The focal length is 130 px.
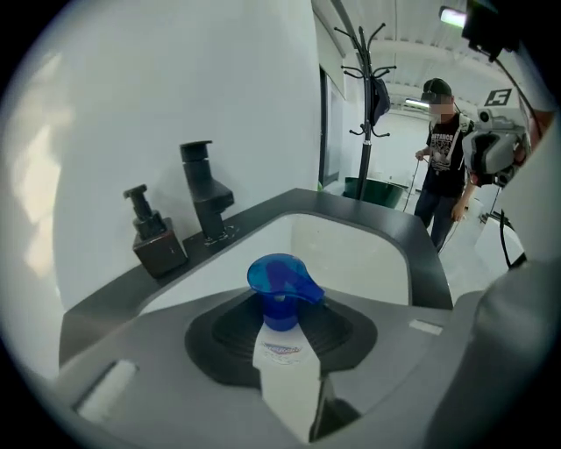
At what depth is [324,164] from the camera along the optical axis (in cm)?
144.0

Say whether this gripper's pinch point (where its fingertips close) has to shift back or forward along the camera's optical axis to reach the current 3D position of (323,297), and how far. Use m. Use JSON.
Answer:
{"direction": "back", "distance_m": 0.036}

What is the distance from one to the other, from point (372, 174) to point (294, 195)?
3.628 metres

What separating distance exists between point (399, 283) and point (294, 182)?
49.8 cm

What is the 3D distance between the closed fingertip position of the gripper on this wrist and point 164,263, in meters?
0.200

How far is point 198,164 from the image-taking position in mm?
172

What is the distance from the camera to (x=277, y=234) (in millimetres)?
327

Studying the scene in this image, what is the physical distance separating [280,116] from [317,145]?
0.338m

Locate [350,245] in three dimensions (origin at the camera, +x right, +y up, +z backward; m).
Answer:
(0.162, -0.053, -0.287)

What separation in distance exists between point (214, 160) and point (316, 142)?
0.575m

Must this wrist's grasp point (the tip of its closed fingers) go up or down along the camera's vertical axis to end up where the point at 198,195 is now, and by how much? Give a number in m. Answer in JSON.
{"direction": "up", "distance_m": 0.085}

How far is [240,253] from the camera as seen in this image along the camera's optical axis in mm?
247

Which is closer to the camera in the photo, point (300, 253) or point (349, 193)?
point (300, 253)

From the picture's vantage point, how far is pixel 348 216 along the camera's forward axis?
33.2 cm

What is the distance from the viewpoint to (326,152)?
138.0 cm

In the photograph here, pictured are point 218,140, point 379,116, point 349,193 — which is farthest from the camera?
point 349,193

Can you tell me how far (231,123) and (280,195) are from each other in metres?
0.285

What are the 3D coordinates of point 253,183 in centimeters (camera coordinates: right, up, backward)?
(-8.0, 11.7, -37.5)

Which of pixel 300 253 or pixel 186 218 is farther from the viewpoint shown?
pixel 300 253

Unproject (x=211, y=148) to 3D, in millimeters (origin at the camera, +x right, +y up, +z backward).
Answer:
(-151, 163, -246)

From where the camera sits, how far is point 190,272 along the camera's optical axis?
18.3 cm

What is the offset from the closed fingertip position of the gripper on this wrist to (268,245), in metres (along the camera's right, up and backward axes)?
(-0.037, 0.003, -0.193)

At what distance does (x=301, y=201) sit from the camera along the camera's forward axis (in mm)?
428

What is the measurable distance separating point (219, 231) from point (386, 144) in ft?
12.689

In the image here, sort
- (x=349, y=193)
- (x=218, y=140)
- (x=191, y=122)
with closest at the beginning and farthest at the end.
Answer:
(x=191, y=122) < (x=218, y=140) < (x=349, y=193)

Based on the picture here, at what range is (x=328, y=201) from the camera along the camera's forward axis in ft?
1.396
